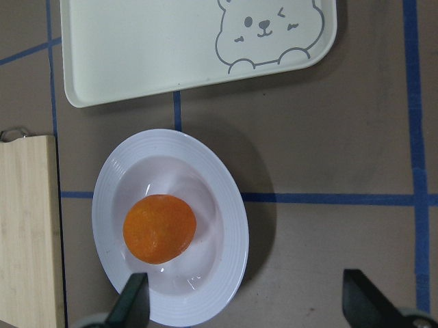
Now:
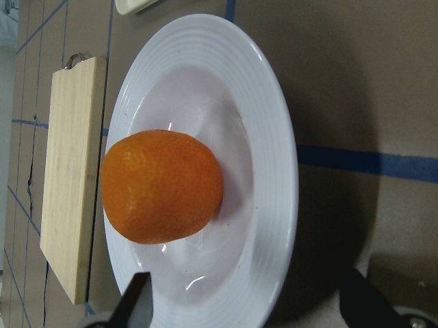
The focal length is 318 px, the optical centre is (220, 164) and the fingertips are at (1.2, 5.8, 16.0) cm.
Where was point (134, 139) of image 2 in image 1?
[146, 205]
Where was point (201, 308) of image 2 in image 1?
[201, 290]
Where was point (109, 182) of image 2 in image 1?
[137, 233]
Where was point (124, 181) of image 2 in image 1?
[149, 230]
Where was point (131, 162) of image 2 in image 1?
[151, 219]
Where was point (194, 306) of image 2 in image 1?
[194, 291]
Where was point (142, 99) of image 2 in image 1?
[122, 174]
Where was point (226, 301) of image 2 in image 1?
[217, 280]
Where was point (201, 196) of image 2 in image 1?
[189, 229]
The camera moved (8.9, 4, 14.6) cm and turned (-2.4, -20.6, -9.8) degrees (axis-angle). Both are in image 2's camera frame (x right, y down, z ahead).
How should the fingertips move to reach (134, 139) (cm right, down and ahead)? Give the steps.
Same point in image 1: (146, 205)
Lens distortion: small
Corrected for the turn = (146, 205) rotated by (2.4, 20.6, 9.8) degrees = (257, 188)
Shift in x = 257 - 134 = 123 px
Pixels from centre = 257 - 220 = 37 px
Depth = (focal length × move right - pixels from centre × move ahead) / shift = (318 × 8.9 - 37 × 14.6) / 123 = (2830.2 - 540.2) / 123 = 2290 / 123 = 18.6 cm
Right of the camera = (x - centre x) × depth / focal length = (134 - 220) × 18.6 / 318 = -5.0 cm
Down from the camera = (y - centre y) × depth / focal length = (139 - 164) × 18.6 / 318 = -1.5 cm
From the fingertips = (right, down, depth) - fingertips = (-5.0, -1.5, 18.6) - (1.2, 5.8, 16.0) = (-6.2, -7.3, 2.6) cm
Is that point where the fingertips would close? no
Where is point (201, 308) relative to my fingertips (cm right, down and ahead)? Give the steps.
Same point in image 1: (201, 290)
Lens distortion: small
Corrected for the turn = (201, 290) rotated by (2.4, 20.6, 9.8) degrees = (296, 283)
Shift in x = 296 - 201 = 95 px
Pixels from centre = 296 - 220 = 76 px
Depth = (focal length × move right - pixels from centre × move ahead) / shift = (318 × 8.9 - 76 × 14.6) / 95 = (2830.2 - 1109.6) / 95 = 1720.6 / 95 = 18.1 cm
Right of the camera = (x - centre x) × depth / focal length = (201 - 220) × 18.1 / 318 = -1.1 cm
Down from the camera = (y - centre y) × depth / focal length = (308 - 164) × 18.1 / 318 = 8.2 cm
From the fingertips = (right, down, depth) - fingertips = (-1.1, 8.2, 18.1) - (1.2, 5.8, 16.0) = (-2.3, 2.4, 2.1) cm
Is that point where the fingertips would close? no
